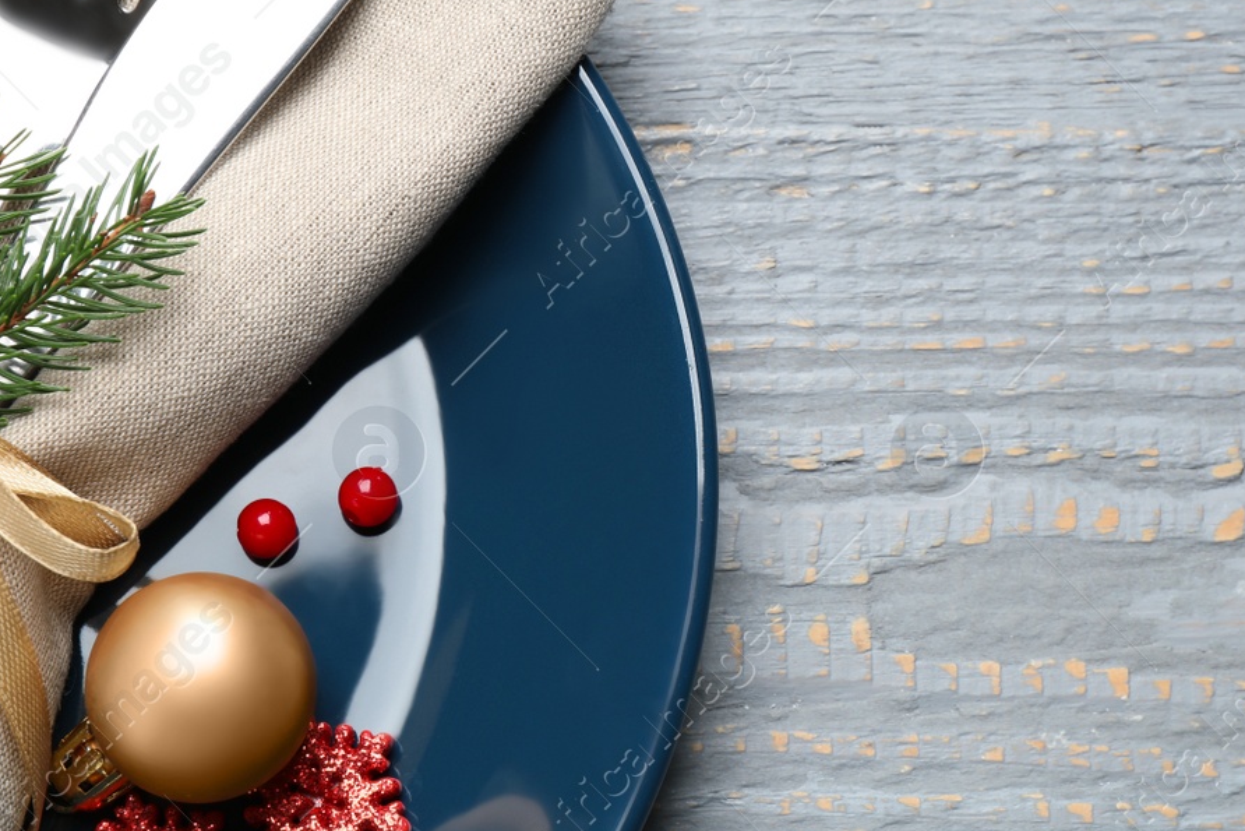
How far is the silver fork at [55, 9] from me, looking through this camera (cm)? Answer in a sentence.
The silver fork at [55, 9] lies at roughly 31.7 cm from the camera.
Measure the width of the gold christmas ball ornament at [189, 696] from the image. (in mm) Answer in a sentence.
Edge to edge, the gold christmas ball ornament at [189, 696] spans 36 mm.
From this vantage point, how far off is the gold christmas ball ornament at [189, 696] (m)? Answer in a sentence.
In camera coordinates, the gold christmas ball ornament at [189, 696] has a depth of 0.290 m.
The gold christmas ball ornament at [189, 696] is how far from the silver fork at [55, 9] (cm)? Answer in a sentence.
The gold christmas ball ornament at [189, 696] lies at a distance from the silver fork at [55, 9] of about 11.8 cm.
